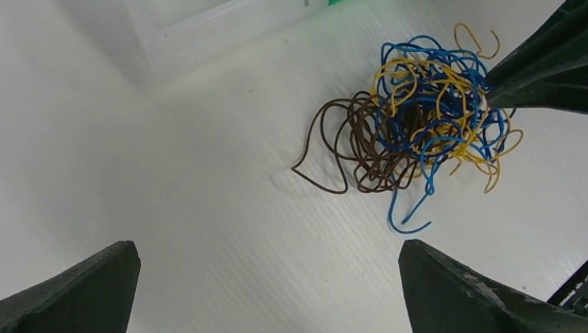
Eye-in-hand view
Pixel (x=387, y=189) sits 33 cm from the camera.
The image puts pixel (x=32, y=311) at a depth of 8 cm.
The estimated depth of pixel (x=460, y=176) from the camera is 35 cm.
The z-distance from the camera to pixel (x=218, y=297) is 30 cm.
